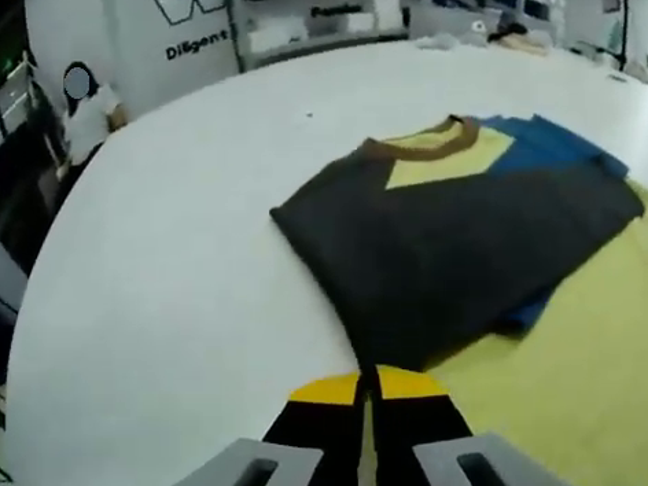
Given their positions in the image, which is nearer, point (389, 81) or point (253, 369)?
point (253, 369)

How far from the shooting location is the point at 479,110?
1.049 ft

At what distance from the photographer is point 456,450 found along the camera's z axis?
52 millimetres

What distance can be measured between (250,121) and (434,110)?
0.870 ft

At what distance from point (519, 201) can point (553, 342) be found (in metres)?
0.112

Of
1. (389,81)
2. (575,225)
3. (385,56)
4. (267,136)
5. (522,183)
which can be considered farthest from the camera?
(385,56)

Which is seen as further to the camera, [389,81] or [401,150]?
[389,81]

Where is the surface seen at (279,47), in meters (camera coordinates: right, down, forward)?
(-0.340, -1.285, 1.612)

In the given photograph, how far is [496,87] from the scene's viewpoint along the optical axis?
0.398m

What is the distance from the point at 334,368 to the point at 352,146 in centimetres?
22.3

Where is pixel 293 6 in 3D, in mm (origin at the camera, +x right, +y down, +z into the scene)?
(-348, -2013, 1891)

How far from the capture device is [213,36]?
181.8 centimetres

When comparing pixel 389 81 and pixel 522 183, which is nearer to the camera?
pixel 522 183

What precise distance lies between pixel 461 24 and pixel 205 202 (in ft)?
4.248

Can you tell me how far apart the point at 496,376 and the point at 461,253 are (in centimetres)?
7.6

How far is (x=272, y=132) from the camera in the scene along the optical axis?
354mm

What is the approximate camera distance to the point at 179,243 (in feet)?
0.746

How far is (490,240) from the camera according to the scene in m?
0.159

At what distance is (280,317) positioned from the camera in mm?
161

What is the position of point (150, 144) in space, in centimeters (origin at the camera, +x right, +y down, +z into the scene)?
(-33.6, -18.0, 46.1)

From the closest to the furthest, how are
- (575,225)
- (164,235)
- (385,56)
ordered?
(575,225)
(164,235)
(385,56)

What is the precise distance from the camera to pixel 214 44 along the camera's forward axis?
1868mm

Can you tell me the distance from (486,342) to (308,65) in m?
0.775
